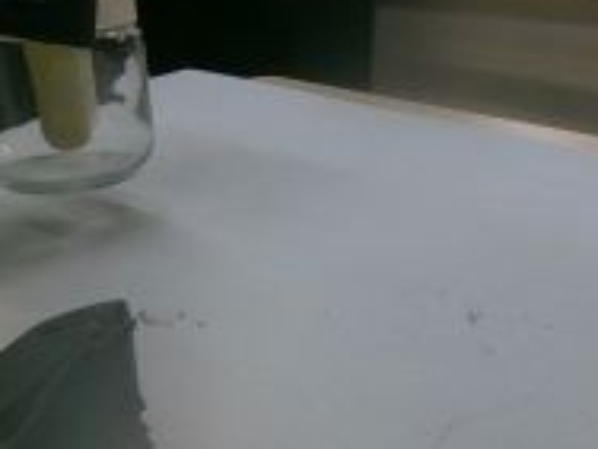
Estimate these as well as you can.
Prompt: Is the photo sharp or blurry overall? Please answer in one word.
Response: Blurry

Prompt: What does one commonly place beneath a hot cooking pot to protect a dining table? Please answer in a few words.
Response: A trivet or heat-resistant mat

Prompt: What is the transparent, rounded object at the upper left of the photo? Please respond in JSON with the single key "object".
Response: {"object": "jar"}

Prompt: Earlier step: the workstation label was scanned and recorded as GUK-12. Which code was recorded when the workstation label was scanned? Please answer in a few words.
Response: GUK-12

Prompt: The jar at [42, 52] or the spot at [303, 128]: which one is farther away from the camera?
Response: The spot at [303, 128]

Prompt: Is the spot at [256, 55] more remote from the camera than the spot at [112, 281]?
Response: Yes

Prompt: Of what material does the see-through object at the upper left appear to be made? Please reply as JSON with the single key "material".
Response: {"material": "glass"}

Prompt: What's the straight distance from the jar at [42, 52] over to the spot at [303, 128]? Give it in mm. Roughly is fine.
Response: 225 millimetres

